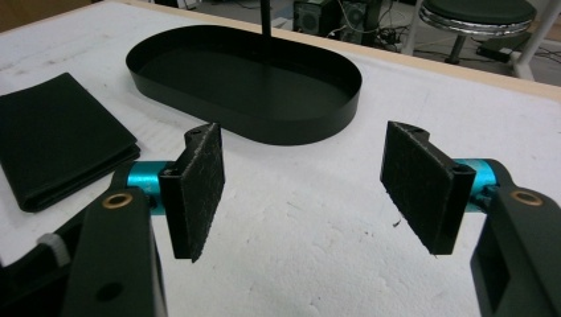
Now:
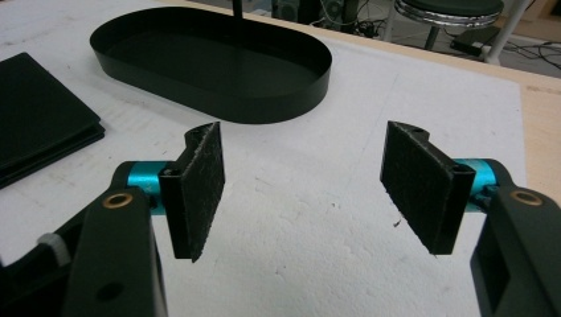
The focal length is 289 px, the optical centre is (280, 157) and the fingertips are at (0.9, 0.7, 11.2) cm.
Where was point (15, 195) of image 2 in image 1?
[60, 215]
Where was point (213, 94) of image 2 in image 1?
[244, 116]
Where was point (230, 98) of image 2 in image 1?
[262, 120]
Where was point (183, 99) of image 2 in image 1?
[213, 119]
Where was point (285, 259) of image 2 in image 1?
[319, 290]
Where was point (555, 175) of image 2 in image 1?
out of view
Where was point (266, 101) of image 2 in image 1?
[297, 123]
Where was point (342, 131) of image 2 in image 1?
[373, 154]
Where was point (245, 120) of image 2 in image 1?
[275, 141]
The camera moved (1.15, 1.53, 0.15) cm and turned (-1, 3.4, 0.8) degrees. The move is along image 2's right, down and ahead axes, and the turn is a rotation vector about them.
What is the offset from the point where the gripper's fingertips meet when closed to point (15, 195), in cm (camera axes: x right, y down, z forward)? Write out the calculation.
Same point in image 1: (60, 215)
Lens distortion: small
Without the rotation = (60, 215) rotated by (1, -3.4, -0.8) degrees = (33, 216)
Disparity in y = 216 - 195 = 21 px
Pixels from centre = 216 - 157 = 59 px
Depth = (focal length * move down - pixels from centre * move ahead) / disparity = (289 * 1.53 - 59 * 0.15) / 21 = (442.17 - 8.85) / 21 = 433.32 / 21 = 20.6 cm
Right of the camera: about -19.1 cm
Down from the camera: about 2.7 cm
From the fingertips = (right, down, depth) - fingertips = (-19.1, 2.7, 20.6) - (0.9, 0.7, 11.2) = (-20.0, 2.0, 9.4) cm
Between the fingers? no
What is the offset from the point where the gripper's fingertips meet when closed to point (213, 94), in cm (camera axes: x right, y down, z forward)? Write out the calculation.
Same point in image 1: (244, 116)
Lens distortion: small
Without the rotation = (244, 116) rotated by (1, -3.4, -0.8) degrees = (226, 111)
Disparity in y = 111 - 94 = 17 px
Pixels from centre = 111 - 157 = -46 px
Depth = (focal length * move down - pixels from centre * move ahead) / disparity = (289 * 1.53 - (-46) * 0.15) / 17 = (442.17 - (-6.9)) / 17 = 449.07 / 17 = 26.4 cm
Right of the camera = (x - centre x) * depth / focal length = (213 - 280) * 26.4 / 289 = -6.1 cm
Down from the camera = (y - centre y) * depth / focal length = (94 - 157) * 26.4 / 289 = -5.8 cm
From the fingertips = (right, down, depth) - fingertips = (-6.1, -5.8, 26.4) - (0.9, 0.7, 11.2) = (-7.0, -6.5, 15.2) cm
Between the fingers? no
